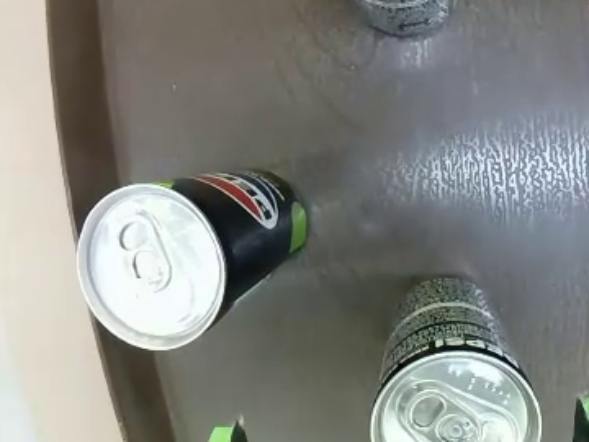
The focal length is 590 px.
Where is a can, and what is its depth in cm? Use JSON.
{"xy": [455, 418], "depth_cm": 17.4}
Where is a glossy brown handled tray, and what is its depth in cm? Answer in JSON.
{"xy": [449, 153], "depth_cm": 27.3}
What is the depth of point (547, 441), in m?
0.300
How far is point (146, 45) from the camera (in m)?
0.274
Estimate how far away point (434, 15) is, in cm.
23.7
